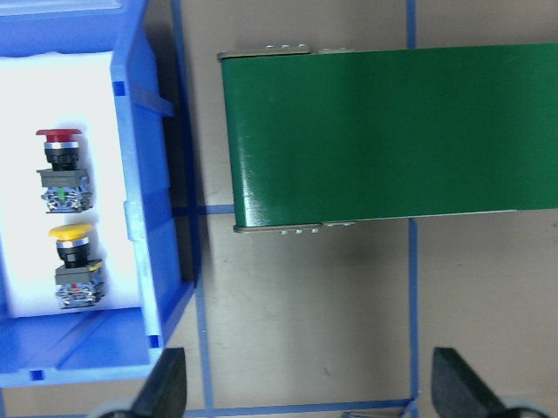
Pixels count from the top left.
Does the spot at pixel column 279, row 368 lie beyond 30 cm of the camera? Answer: yes
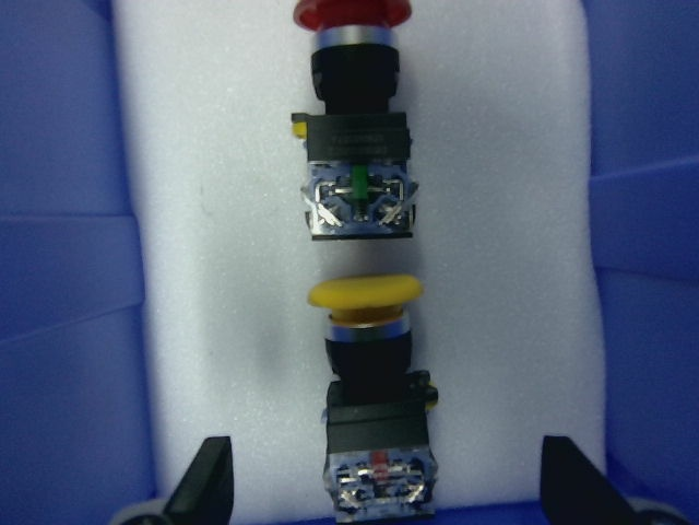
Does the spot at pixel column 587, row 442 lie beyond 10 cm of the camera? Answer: yes
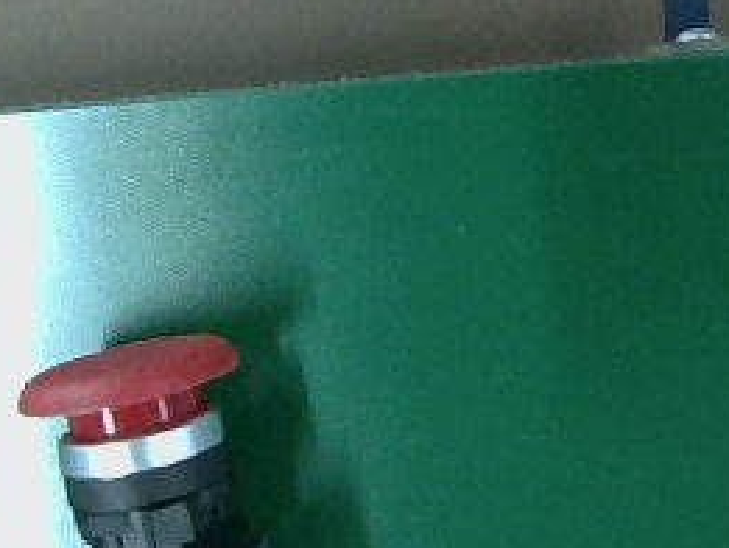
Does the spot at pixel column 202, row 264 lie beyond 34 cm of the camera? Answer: no
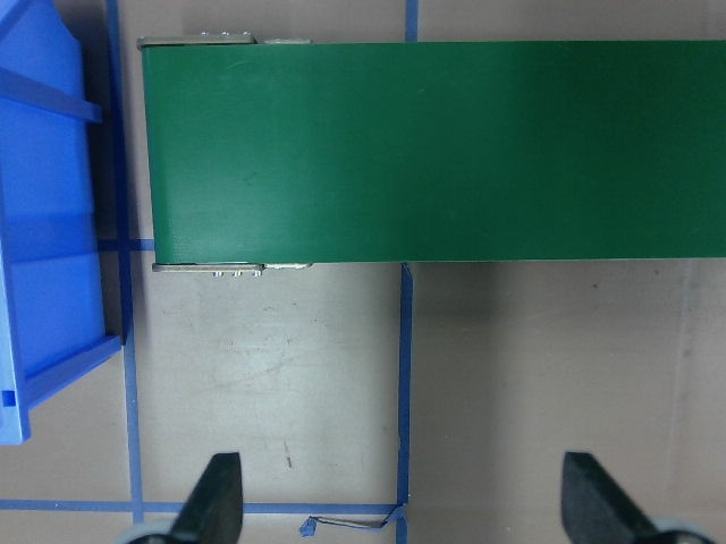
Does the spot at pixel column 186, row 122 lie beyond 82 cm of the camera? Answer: no
